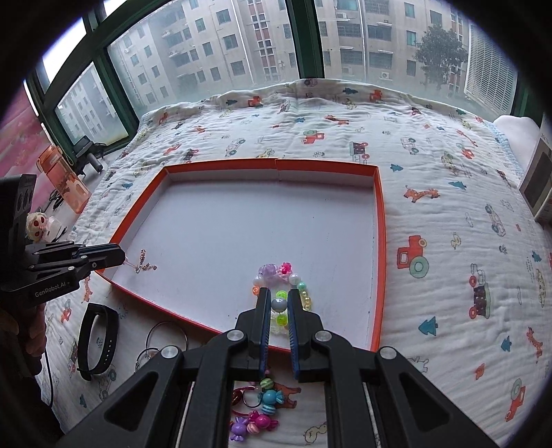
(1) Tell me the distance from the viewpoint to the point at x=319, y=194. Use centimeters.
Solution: 23.2
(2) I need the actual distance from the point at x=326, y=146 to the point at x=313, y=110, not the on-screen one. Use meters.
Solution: 0.136
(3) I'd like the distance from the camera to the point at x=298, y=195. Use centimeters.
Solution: 23.6
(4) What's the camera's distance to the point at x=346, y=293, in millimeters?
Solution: 163
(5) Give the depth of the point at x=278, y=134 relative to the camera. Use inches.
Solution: 13.0
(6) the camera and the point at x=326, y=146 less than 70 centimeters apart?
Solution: Yes.
